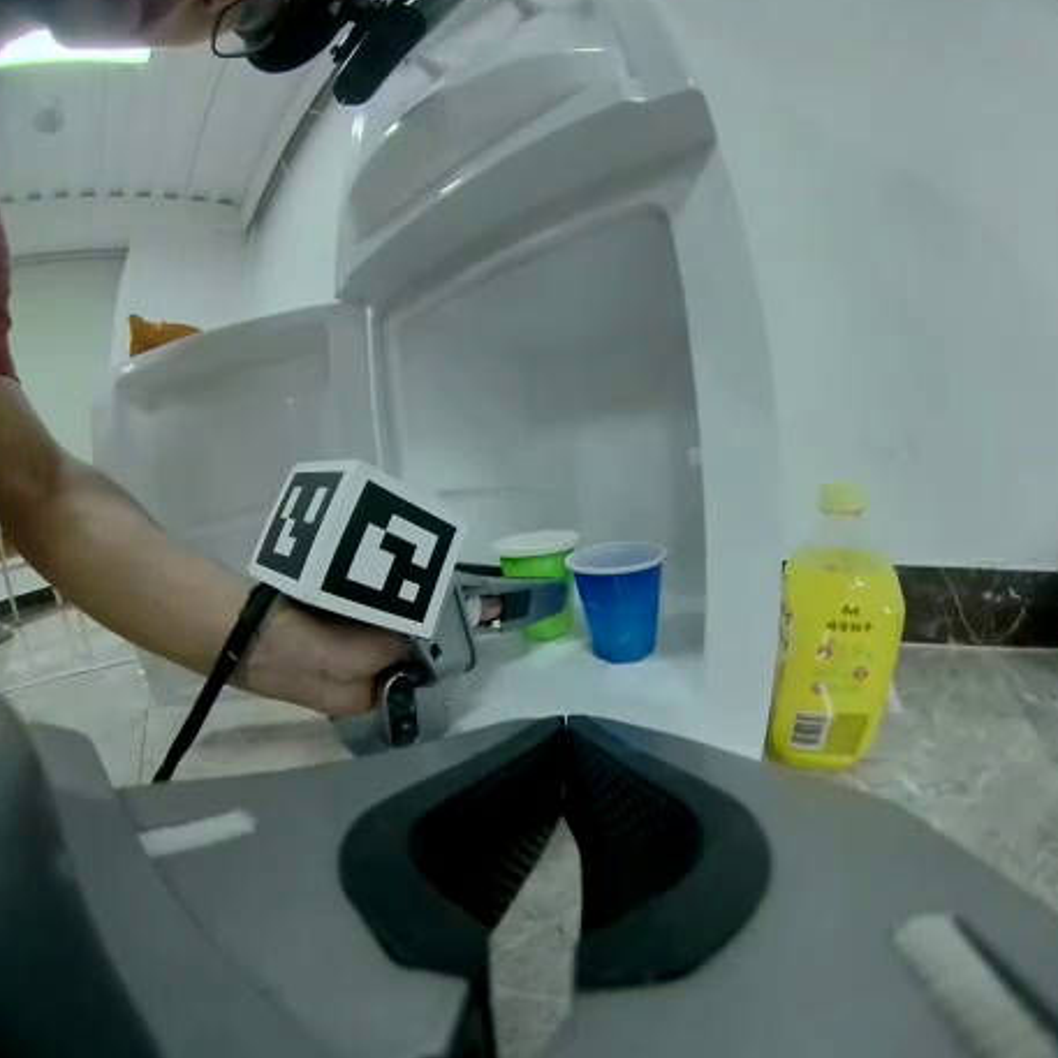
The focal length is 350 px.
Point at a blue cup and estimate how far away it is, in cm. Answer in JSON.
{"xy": [616, 577], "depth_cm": 23.8}
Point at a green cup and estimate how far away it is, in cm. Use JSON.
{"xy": [531, 556], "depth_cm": 28.1}
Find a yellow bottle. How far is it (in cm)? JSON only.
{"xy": [843, 600], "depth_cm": 18.9}
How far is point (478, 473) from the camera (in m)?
0.358
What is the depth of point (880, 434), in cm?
30.9
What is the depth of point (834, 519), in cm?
21.4
